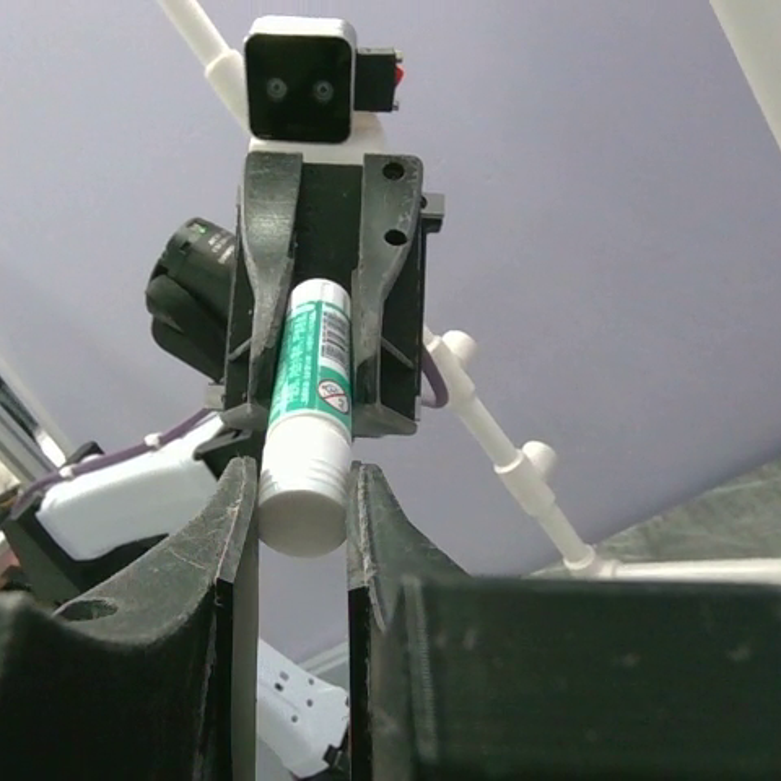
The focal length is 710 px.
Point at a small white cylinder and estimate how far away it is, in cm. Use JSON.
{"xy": [305, 462], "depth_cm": 14.2}
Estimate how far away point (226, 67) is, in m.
0.565
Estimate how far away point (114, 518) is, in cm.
47.0
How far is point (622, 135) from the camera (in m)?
0.659
